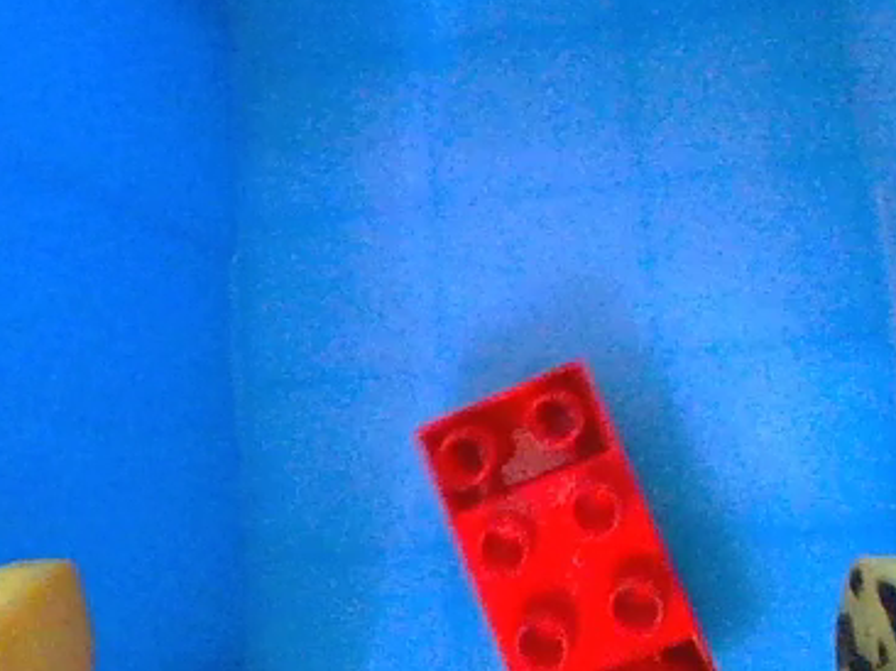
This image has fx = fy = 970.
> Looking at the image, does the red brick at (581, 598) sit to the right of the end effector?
yes
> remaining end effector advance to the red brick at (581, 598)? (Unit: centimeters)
approximately 4.5 centimeters
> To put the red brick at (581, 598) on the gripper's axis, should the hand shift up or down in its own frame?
down
